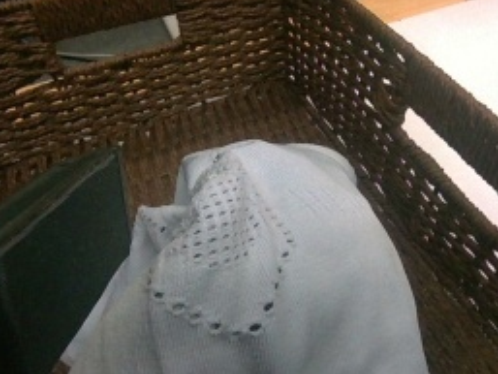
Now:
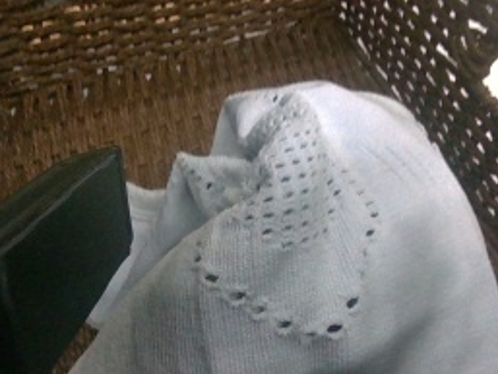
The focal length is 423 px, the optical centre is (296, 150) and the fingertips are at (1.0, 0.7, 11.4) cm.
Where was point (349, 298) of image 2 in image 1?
[266, 303]
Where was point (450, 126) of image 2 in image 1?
[384, 166]
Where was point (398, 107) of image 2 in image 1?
[331, 154]
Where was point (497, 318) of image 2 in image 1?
[409, 322]
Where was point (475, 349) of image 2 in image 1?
[387, 346]
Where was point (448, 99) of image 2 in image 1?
[379, 144]
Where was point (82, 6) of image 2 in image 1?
[59, 88]
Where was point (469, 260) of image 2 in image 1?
[376, 273]
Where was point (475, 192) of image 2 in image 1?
[411, 221]
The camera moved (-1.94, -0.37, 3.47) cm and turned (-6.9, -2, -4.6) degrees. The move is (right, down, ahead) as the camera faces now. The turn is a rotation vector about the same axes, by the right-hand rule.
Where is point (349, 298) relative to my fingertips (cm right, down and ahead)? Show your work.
Match in image 1: (266, 303)
Lens distortion: small
Without the rotation = (266, 303) rotated by (6.9, 2, 4.6) degrees = (272, 245)
Parallax in x = 272 - 349 = -77 px
Pixels from centre = 272 - 296 = -24 px
Depth = (focal length × move right - pixels from centre × move ahead) / parallax = (423 × (-1.94) - (-24) × 3.47) / (-77) = (-820.62 - (-83.28)) / (-77) = -737.34 / (-77) = 9.6 cm
Right of the camera = (x - centre x) × depth / focal length = (349 - 296) × 9.6 / 423 = 1.2 cm
Down from the camera = (y - centre y) × depth / focal length = (298 - 150) × 9.6 / 423 = 3.4 cm
Offset = (right, down, depth) - fingertips = (1.2, 3.4, 9.6) - (1.0, 0.7, 11.4) = (0.2, 2.7, -1.8) cm
Between the fingers? no
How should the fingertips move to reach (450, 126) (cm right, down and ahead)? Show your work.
Match in image 1: (384, 166)
Lens distortion: small
Without the rotation = (384, 166) rotated by (6.9, 2, 4.6) degrees = (400, 123)
Parallax in x = 400 - 450 = -50 px
Pixels from centre = 400 - 296 = 104 px
Depth = (focal length × move right - pixels from centre × move ahead) / parallax = (423 × (-1.94) - 104 × 3.47) / (-50) = (-820.62 - 360.88) / (-50) = -1181.5 / (-50) = 23.6 cm
Right of the camera = (x - centre x) × depth / focal length = (450 - 296) × 23.6 / 423 = 8.6 cm
Down from the camera = (y - centre y) × depth / focal length = (126 - 150) × 23.6 / 423 = -1.3 cm
Offset = (right, down, depth) - fingertips = (8.6, -1.3, 23.6) - (1.0, 0.7, 11.4) = (7.6, -2.0, 12.2) cm
Between the fingers? no
